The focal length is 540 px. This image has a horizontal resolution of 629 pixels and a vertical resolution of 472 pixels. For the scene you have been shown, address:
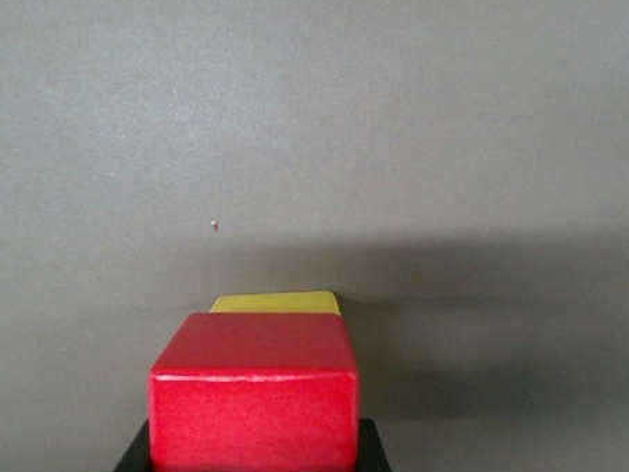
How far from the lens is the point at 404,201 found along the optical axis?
225 mm

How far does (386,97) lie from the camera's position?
0.219m

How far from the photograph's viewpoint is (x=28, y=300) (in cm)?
22.4

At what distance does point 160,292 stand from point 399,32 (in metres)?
0.144

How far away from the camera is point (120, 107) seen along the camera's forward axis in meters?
0.215

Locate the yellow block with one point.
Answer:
(277, 304)

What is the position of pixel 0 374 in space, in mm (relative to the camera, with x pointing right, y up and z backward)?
(-137, -60, -227)

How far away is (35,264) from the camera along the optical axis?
0.728 ft

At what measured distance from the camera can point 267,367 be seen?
0.442 feet

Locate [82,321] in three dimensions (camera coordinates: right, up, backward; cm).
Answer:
(-10.0, -3.7, -22.6)

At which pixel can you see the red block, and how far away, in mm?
(253, 425), 134 mm

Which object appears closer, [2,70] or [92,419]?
[2,70]

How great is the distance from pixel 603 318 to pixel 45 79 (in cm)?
25.4

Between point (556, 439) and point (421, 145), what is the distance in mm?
144

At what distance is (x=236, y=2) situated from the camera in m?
0.212

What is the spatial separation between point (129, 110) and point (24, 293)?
9.0 cm

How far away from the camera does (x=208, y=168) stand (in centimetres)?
22.0
